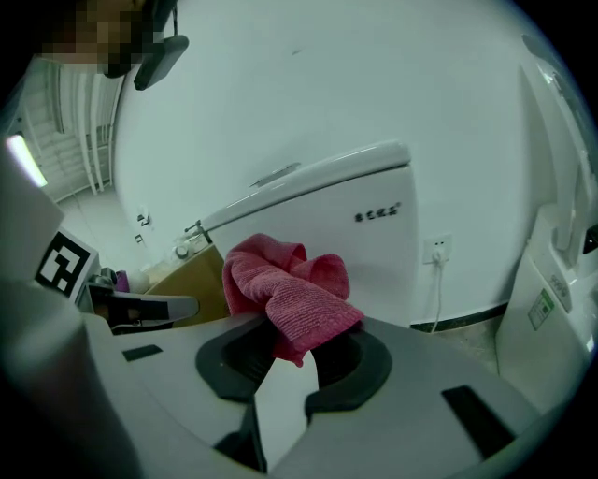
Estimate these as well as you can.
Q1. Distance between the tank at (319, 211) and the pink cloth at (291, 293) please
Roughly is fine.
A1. Straight line: 10 cm.

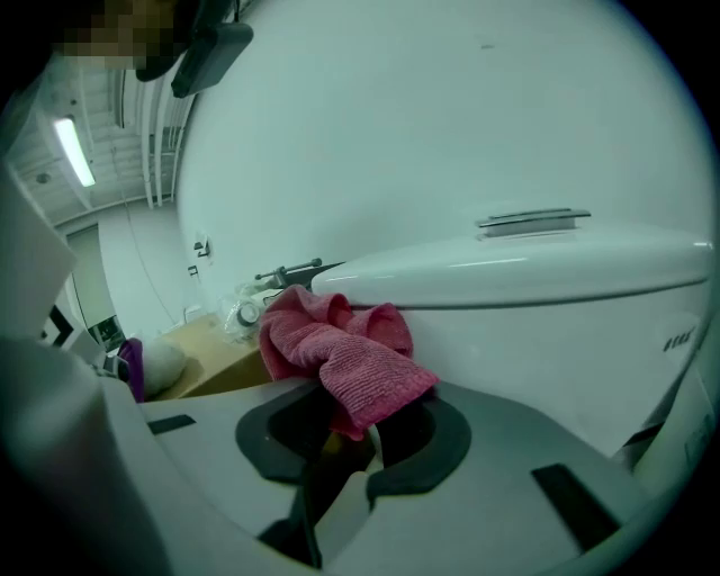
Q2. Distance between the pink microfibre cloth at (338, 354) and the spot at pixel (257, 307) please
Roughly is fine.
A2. Straight line: 29 cm.

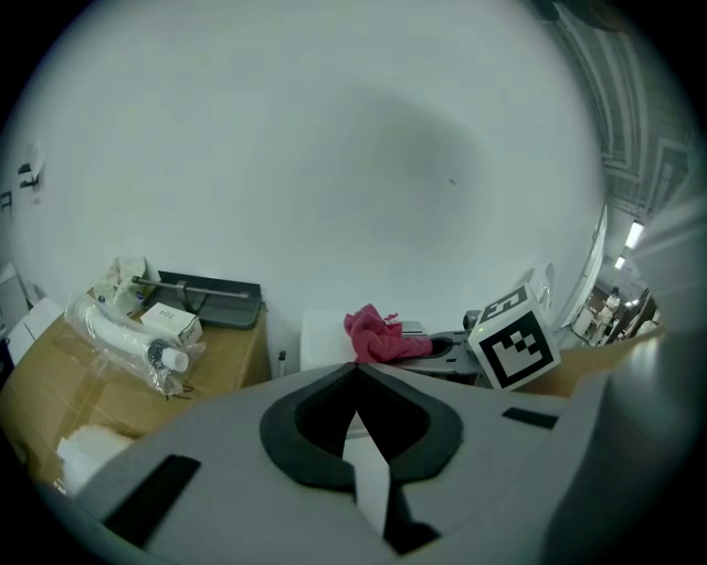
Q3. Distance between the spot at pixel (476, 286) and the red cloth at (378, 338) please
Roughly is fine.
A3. Straight line: 53 cm.

